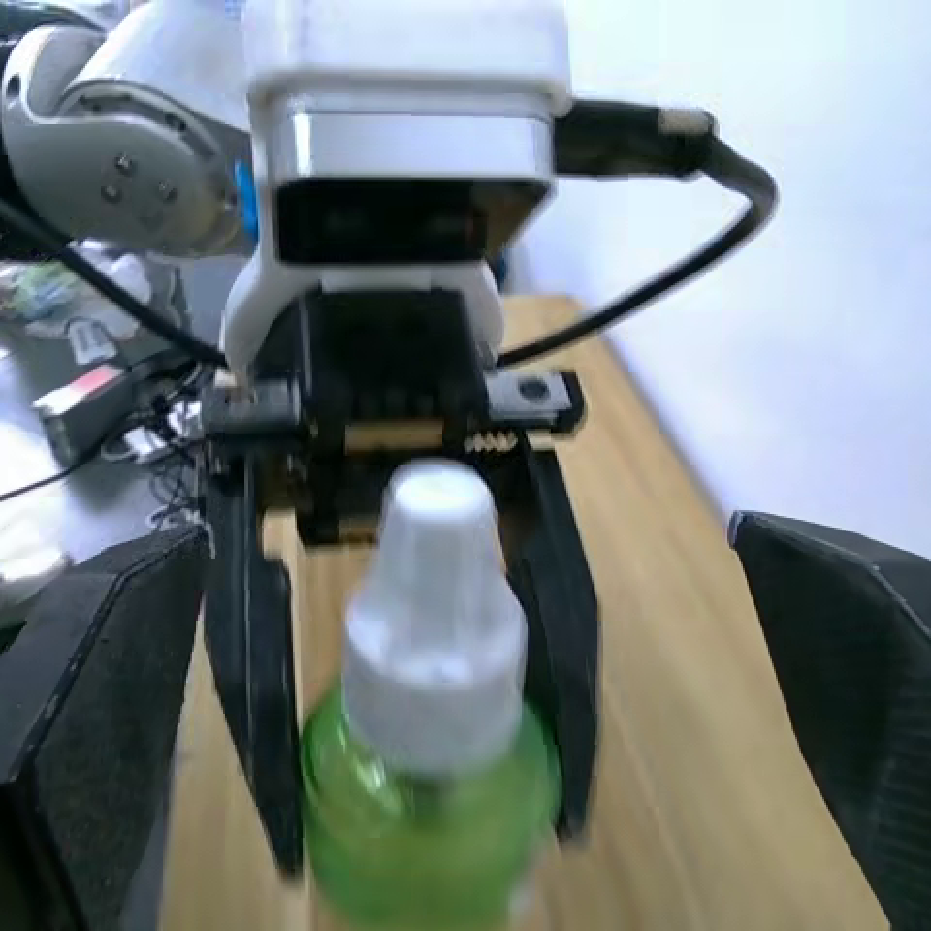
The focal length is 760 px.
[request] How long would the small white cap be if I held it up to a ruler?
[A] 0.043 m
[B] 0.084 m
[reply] A
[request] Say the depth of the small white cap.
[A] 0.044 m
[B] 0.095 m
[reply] B
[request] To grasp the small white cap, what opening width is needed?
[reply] 0.024 m
